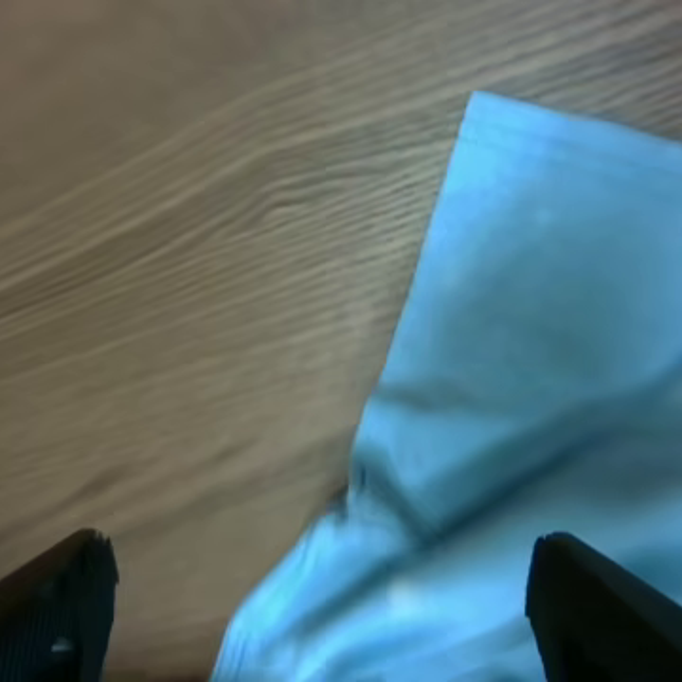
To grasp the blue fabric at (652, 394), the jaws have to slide right.
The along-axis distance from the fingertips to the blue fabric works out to 0.103 meters.
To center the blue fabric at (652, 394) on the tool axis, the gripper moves 0.108 meters to the right and 0.028 meters down.
